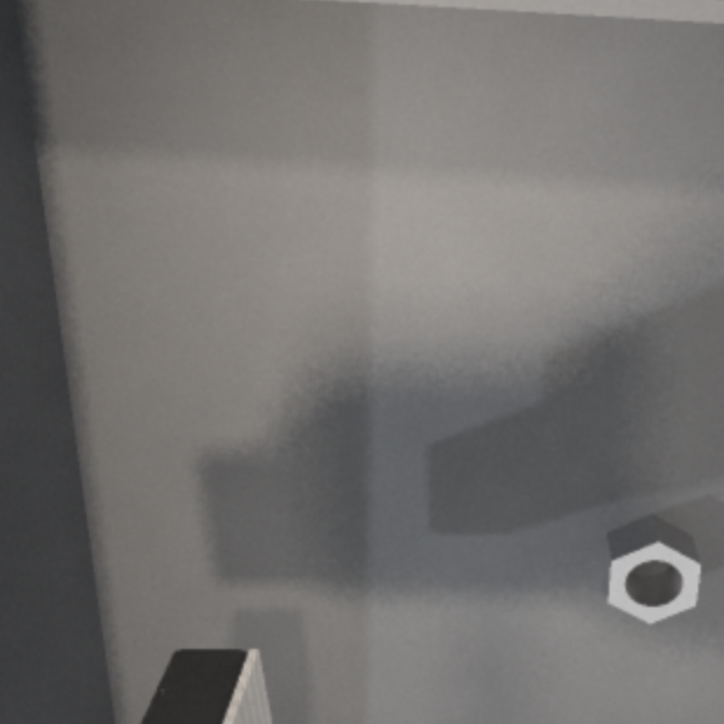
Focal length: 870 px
depth diff point (87, 596) - the bin at (460, 401) (metres): 0.029
3D dist the bin at (460, 401) to point (50, 130) (metres): 0.082
lens-to-nut at (657, 586) distance (metres): 0.163
point (50, 130) z-depth (metres): 0.146
point (272, 664) to point (99, 638) dist (metres): 0.035
deeper object, point (272, 664) vs point (275, 258): point (272, 664)
